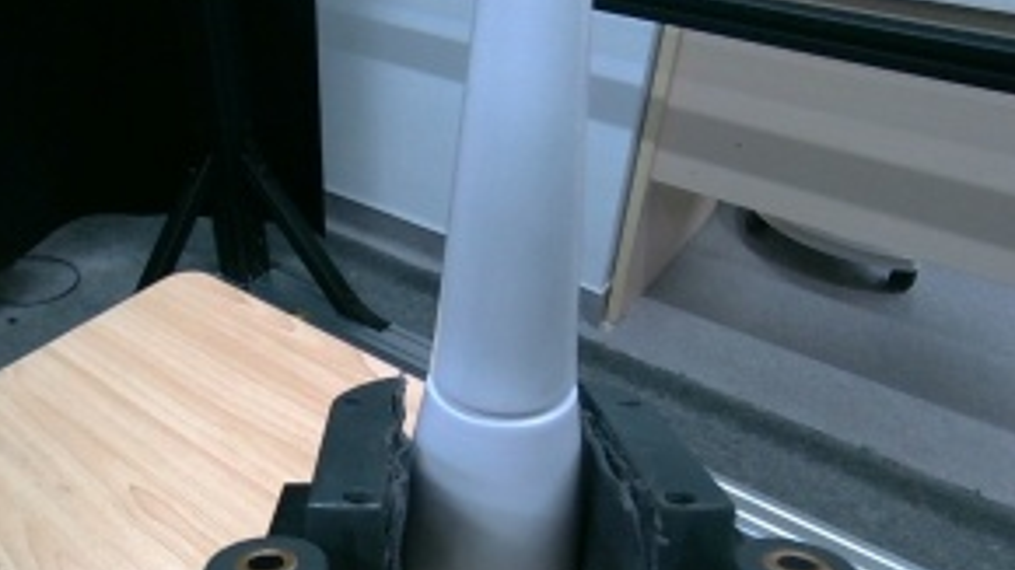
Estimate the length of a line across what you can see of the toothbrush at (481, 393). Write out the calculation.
Actual span ≈ 1.7 cm
Endpoints: (424, 390), (574, 400)
Apparent span = √((574 − 424)² + (400 − 390)²) = 150 px
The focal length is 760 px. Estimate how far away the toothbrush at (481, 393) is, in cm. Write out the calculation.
Depth = focal length × actual span ÷ apparent span = 760 × 1.7 ÷ 150 = 8.6 cm
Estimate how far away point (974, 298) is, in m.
1.605
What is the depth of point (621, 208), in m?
1.381
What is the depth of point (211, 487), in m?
0.447
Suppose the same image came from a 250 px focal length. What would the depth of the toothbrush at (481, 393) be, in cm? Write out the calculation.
Depth = focal length × actual span ÷ apparent span = 250 × 1.7 ÷ 150 = 2.8 cm
